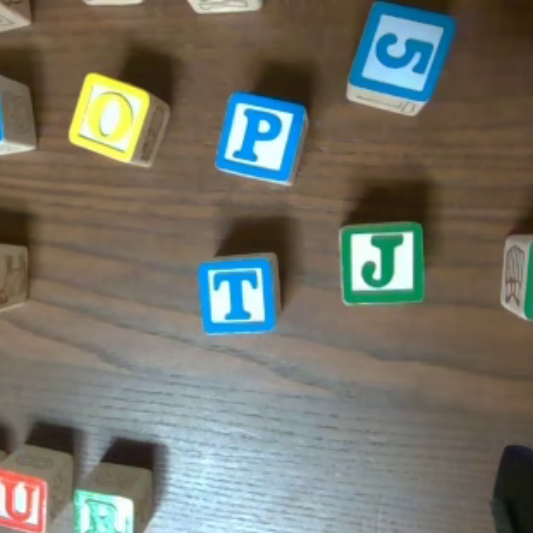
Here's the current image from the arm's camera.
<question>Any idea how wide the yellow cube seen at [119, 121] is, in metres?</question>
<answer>Probably around 0.038 metres.</answer>
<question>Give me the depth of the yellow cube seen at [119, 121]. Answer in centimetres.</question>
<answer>It's roughly 22.9 centimetres from the lens.</answer>
